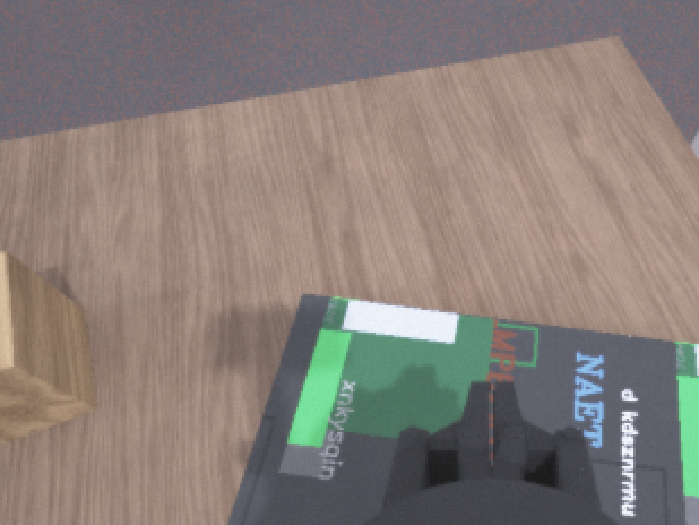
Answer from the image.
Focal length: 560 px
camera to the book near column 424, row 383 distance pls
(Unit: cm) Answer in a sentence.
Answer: The book near column 424, row 383 lies at roughly 27.9 cm from the camera.
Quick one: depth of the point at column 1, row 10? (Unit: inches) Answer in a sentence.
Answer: From the lens, the point at column 1, row 10 is about 82.7 in away.
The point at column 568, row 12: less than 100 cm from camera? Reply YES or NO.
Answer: NO
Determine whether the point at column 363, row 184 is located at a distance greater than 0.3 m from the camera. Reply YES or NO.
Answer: YES
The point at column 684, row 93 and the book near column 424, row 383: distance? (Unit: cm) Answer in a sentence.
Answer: A string stretched from the point at column 684, row 93 to the book near column 424, row 383 would measure 170.0 cm.
